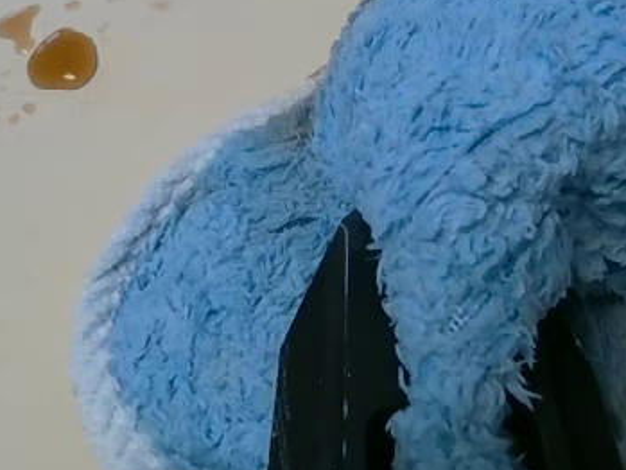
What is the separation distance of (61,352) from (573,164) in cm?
10.5

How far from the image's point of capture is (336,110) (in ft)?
0.343

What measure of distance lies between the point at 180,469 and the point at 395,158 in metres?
0.058

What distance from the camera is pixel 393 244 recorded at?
3.51 inches

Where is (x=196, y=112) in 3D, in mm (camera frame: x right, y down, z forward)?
(-26, -28, 159)

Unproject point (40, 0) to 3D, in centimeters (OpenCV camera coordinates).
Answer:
(-7.4, -6.4, 19.1)

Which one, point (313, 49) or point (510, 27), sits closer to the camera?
point (510, 27)

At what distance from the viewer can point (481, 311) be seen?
0.270 ft

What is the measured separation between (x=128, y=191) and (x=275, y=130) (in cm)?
4.4

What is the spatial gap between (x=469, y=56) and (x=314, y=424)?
0.161 ft

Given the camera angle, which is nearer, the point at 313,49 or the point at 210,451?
the point at 210,451

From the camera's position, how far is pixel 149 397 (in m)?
0.118

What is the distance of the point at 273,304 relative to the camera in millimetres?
115

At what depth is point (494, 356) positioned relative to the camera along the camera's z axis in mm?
82

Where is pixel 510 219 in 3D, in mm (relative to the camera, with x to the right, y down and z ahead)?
(23, -2, 83)

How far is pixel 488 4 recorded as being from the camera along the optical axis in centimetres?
9.1

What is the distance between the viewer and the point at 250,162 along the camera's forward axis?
0.412 ft

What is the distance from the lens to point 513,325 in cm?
8.3

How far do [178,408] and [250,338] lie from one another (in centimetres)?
1.6

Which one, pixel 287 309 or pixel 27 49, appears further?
pixel 27 49

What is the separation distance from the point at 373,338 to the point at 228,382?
34 mm

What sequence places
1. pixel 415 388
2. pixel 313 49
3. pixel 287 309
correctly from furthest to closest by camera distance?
pixel 313 49, pixel 287 309, pixel 415 388

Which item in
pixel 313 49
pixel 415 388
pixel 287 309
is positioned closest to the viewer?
pixel 415 388
